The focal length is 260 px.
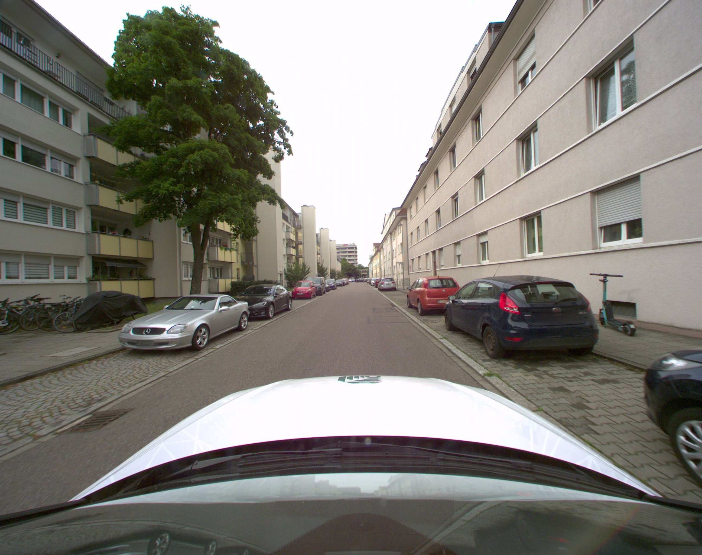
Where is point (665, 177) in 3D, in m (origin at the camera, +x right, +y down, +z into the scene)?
(6.15, -1.93, 5.21)

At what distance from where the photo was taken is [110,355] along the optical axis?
5.93 m

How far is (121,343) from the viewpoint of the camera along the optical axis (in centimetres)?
589

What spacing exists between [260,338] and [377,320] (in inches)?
158

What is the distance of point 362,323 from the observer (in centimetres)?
881

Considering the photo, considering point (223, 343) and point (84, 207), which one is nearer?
point (223, 343)

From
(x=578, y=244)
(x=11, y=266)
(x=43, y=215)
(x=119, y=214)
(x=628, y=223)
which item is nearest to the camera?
(x=628, y=223)

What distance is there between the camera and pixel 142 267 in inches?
709

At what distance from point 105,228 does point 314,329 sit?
1919 centimetres

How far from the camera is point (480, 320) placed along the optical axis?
5.11 meters

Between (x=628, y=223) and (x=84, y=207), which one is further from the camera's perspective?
(x=84, y=207)

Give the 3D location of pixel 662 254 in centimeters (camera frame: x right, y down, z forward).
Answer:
(620, -43, 531)

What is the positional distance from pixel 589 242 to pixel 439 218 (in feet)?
46.1

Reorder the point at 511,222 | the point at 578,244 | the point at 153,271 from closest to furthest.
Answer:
1. the point at 578,244
2. the point at 511,222
3. the point at 153,271

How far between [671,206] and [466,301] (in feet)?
13.9

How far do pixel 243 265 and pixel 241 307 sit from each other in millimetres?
22337

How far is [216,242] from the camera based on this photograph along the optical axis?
25.9 metres

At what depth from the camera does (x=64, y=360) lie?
538cm

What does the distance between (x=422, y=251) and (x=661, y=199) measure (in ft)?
66.4

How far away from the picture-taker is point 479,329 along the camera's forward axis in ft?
17.1

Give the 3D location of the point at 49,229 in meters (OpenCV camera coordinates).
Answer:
(-15.37, -2.32, 13.20)

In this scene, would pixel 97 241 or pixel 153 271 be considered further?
pixel 153 271

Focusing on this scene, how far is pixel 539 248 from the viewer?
9295mm
